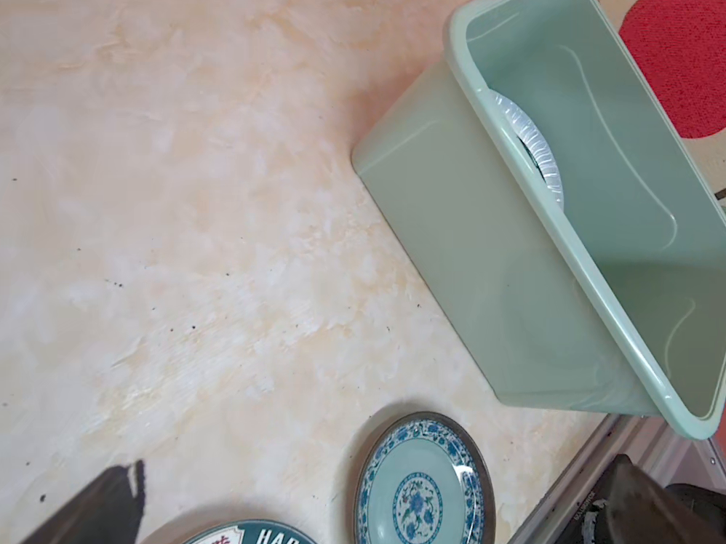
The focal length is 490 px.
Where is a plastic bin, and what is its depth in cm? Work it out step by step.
Pixel: (594, 296)
Edges: (444, 33), (690, 437)
Apparent size = √((690 − 444)² + (437 − 33)²) = 473 px
True size ≈ 32.5 cm
Depth = focal length × true size / apparent size = 490 × 32.5 / 473 = 33.7 cm
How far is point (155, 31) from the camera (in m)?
0.432
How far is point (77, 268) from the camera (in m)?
0.342
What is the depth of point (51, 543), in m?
0.073
